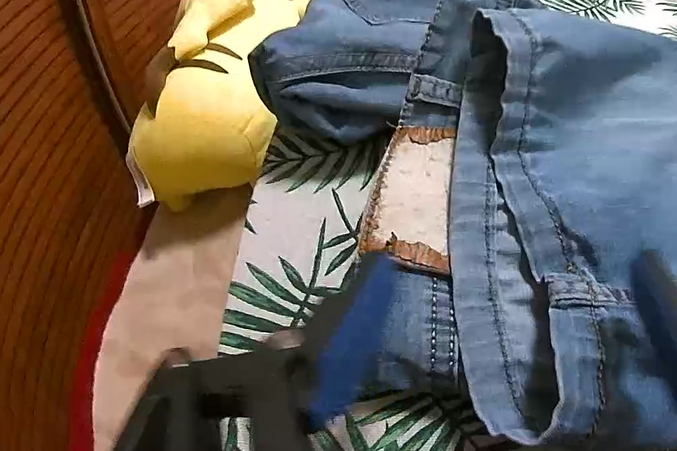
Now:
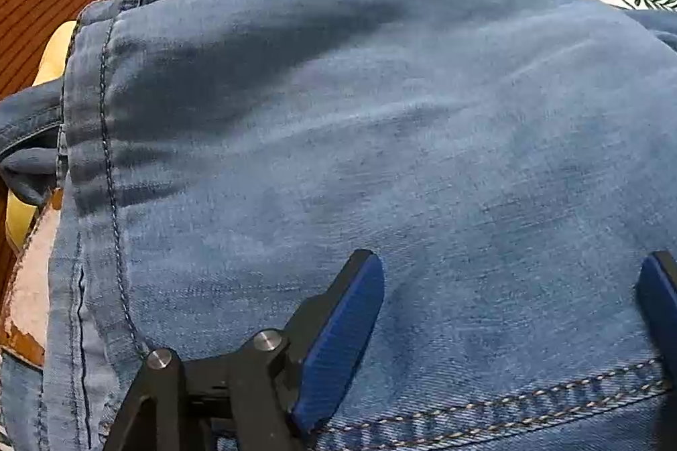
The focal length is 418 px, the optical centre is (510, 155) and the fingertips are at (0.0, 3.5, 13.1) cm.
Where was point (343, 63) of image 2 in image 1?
[638, 84]
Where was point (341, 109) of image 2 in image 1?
[637, 114]
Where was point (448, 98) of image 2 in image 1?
out of view
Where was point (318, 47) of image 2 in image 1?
[627, 71]
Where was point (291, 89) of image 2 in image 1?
[612, 95]
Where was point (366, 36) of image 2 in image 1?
[647, 68]
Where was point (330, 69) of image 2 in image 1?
[633, 87]
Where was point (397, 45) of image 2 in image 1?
[659, 77]
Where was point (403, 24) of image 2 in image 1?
[660, 64]
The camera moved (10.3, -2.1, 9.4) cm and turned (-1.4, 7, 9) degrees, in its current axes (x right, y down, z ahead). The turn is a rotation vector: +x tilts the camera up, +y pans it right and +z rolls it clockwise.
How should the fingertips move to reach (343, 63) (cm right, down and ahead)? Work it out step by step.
Same point in image 1: (638, 84)
Lens distortion: too large to triangulate
Depth by eye: about 15.0 cm
Right of the camera: about -6.5 cm
Down from the camera: about -3.6 cm
From the fingertips = (right, down, depth) - fingertips = (-6.5, -3.6, 15.0) - (0.0, 3.5, 13.1) = (-6.5, -7.1, 1.9) cm
Is that point where the fingertips would close? no
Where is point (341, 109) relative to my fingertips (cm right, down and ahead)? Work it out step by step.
Same point in image 1: (637, 114)
Lens distortion: too large to triangulate
Depth by eye: about 13.7 cm
Right of the camera: about -5.9 cm
Down from the camera: about -1.6 cm
From the fingertips = (right, down, depth) - fingertips = (-5.9, -1.6, 13.7) - (0.0, 3.5, 13.1) = (-5.9, -5.1, 0.6) cm
Is that point where the fingertips would close? no
